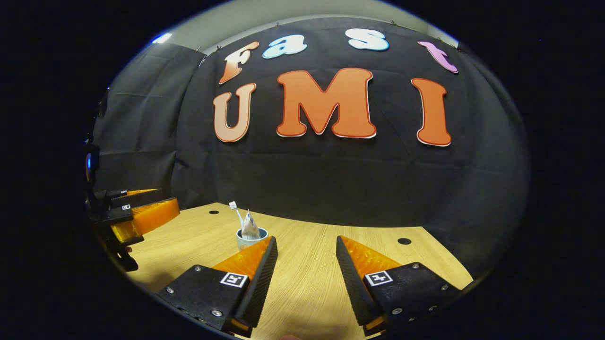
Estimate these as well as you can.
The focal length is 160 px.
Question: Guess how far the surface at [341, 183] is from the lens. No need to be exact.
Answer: around 54 cm

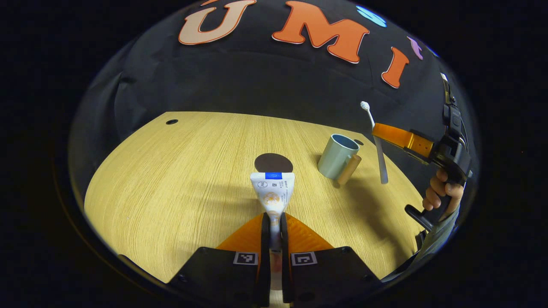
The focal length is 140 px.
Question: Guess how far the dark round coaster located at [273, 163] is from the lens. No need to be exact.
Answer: around 36 cm

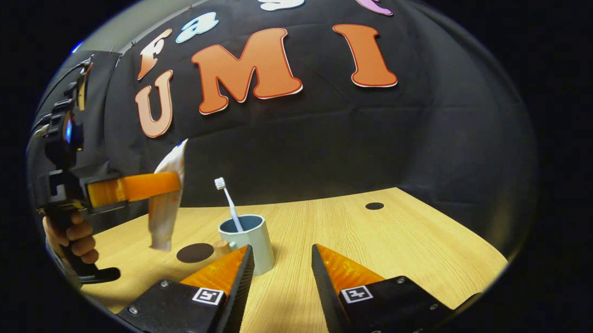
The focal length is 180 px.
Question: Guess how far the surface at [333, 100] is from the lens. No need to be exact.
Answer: around 47 cm

